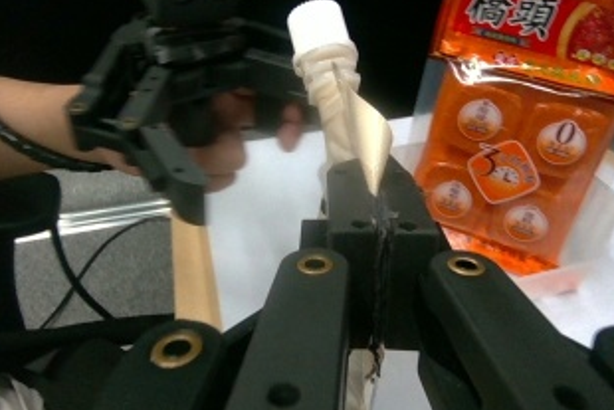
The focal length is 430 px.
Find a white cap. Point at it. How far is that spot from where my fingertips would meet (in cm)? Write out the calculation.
Where the fingertips would meet: at (355, 202), depth ≈ 11.2 cm
White cap: at (317, 30), depth ≈ 10.8 cm
Forward = object depth − fingertip depth = 10.8 − 11.2 = -0.4 cm
Right of the fingertips ≈ -1.0 cm
Down from the fingertips ≈ -4.4 cm
Distance = √(forward² + right² + down²) = √((-0.4)² + (-1.0)² + (-4.4)²) = 4.5 cm
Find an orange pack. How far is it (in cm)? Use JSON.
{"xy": [533, 96], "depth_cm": 35.6}
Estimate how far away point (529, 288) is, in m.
0.355
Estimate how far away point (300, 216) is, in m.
0.466
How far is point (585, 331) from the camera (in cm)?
35.8
